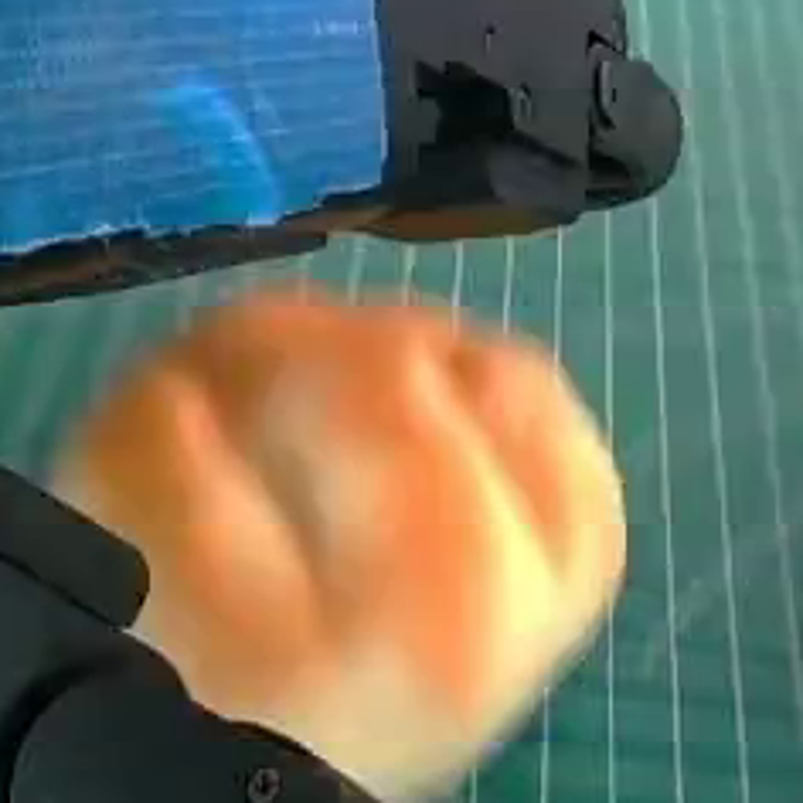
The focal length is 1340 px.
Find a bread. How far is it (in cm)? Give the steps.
Location: (369, 491)
Edges: (182, 335), (540, 694)
Span in the image = √((540 − 182)² + (694 − 335)²) = 507 px
Physical span ≈ 6.6 cm
Distance = focal length × physical span ÷ span in the image = 1340 × 6.6 ÷ 507 = 17.4 cm
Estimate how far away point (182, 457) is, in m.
0.162
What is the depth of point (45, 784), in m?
0.084
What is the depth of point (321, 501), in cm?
16.1
